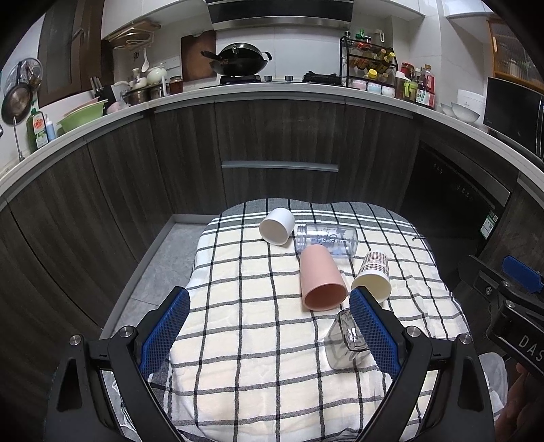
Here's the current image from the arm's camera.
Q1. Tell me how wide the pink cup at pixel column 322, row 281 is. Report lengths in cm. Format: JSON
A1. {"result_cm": 6.9}

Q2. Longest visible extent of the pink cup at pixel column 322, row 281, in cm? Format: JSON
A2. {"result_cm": 12.1}

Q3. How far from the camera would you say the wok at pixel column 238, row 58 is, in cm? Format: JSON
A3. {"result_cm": 80.1}

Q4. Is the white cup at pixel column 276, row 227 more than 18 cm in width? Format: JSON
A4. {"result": false}

